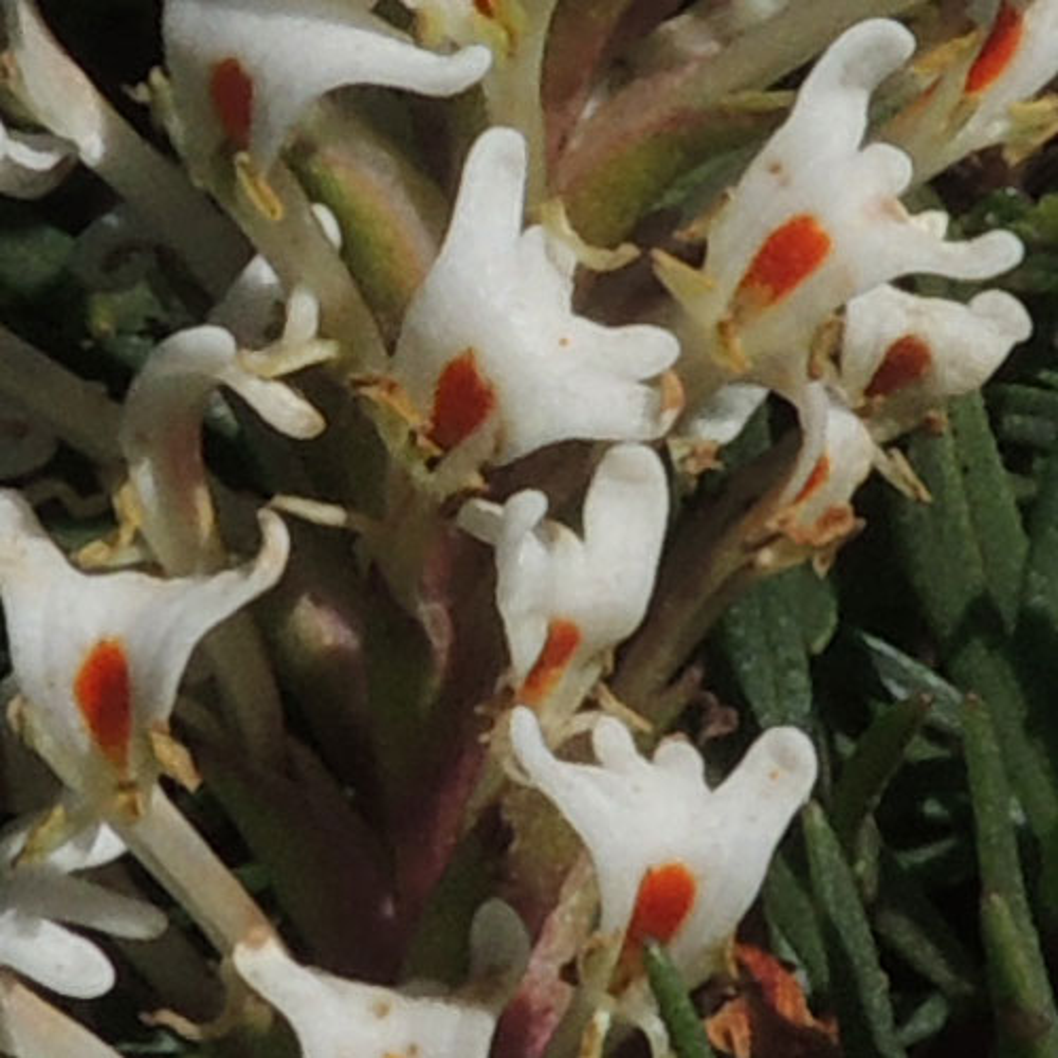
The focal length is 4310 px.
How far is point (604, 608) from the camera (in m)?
0.116
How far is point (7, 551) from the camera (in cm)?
11.6
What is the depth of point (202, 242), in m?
0.121
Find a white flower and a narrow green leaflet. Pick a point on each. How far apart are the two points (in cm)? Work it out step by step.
White flower: at (815, 227), depth ≈ 11.5 cm
Narrow green leaflet: at (874, 764), depth ≈ 11.8 cm
Gap across the image ≈ 1.5 cm
Depth gap = 11.8 - 11.5 = 0.3 cm
Straight-line distance = √(gap across the image² + depth gap²) = √(1.5² + 0.3²) = 1.5 cm
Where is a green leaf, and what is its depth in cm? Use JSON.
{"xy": [373, 208], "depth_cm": 11.5}
